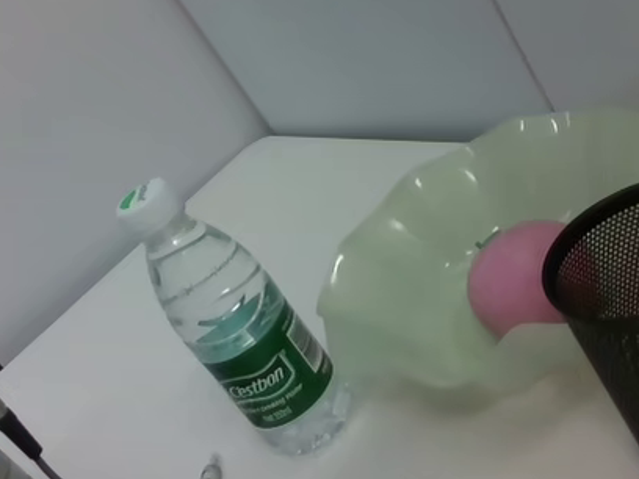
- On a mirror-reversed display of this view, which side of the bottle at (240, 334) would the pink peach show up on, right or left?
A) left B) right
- A)
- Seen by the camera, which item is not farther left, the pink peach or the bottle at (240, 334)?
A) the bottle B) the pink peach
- B)
